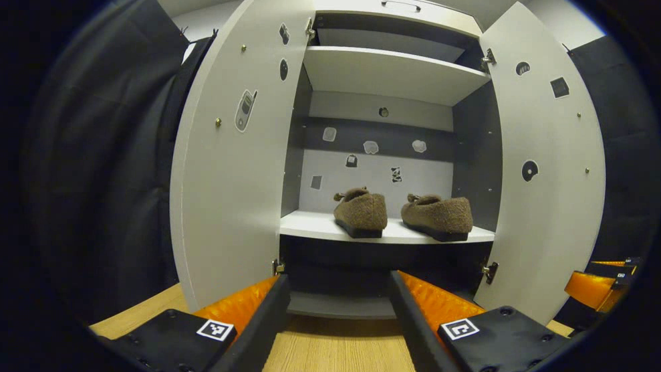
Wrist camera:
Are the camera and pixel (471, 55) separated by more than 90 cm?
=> Nope
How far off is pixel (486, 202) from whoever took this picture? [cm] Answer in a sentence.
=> The camera is separated from pixel (486, 202) by 44.7 cm.
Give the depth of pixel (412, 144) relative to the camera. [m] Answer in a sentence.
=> Along the camera's viewing axis, pixel (412, 144) is 0.646 m out.
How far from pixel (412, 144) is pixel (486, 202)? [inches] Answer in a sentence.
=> The distance separating pixel (486, 202) and pixel (412, 144) is roughly 12.5 in.
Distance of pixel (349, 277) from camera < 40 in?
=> Yep
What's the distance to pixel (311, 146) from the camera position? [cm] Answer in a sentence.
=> The distance between the lens and pixel (311, 146) is 65.8 cm.
